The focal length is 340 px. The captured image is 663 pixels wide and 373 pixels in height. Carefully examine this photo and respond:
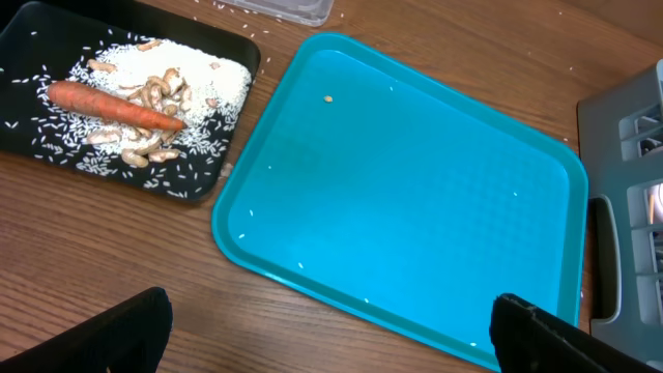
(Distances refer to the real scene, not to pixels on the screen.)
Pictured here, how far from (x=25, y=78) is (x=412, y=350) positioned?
1.545ft

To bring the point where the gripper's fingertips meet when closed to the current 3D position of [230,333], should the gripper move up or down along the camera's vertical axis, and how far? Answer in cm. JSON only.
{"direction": "down", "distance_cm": 9.9}

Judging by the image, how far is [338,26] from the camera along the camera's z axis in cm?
44.0

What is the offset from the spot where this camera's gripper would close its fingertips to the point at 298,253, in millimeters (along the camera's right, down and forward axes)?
(-33, 32, 243)

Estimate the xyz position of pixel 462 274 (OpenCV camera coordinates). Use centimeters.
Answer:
(14.5, 9.6, 37.3)

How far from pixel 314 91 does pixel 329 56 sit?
57 millimetres

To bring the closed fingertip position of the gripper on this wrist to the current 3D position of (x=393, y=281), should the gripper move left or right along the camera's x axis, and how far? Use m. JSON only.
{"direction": "right", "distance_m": 0.064}

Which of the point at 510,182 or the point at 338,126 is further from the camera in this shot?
the point at 510,182

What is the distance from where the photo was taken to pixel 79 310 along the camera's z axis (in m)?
0.284

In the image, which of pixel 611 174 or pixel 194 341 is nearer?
pixel 194 341

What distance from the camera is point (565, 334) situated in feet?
0.225

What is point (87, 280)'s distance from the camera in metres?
0.292

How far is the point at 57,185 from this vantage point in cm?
30.9

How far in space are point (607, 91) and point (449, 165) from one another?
264 millimetres

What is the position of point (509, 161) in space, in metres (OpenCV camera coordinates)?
(0.229, -0.035, 0.434)

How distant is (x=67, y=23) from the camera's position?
1.165 feet

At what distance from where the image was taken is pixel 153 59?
362 millimetres

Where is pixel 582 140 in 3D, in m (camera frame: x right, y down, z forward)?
(0.357, -0.068, 0.475)

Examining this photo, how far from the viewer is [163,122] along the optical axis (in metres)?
0.324

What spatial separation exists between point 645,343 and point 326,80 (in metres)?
0.440

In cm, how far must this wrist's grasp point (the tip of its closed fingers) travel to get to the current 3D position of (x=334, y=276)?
25.1

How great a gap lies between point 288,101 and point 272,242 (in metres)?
0.163

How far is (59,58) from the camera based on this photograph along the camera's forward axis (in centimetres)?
34.2

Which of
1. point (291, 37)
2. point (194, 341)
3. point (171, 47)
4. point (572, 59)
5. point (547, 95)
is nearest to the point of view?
point (194, 341)

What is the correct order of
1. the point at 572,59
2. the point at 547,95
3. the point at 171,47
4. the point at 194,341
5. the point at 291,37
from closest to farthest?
the point at 194,341 < the point at 171,47 < the point at 291,37 < the point at 547,95 < the point at 572,59

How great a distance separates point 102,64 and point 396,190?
341 mm

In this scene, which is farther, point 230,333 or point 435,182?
point 435,182
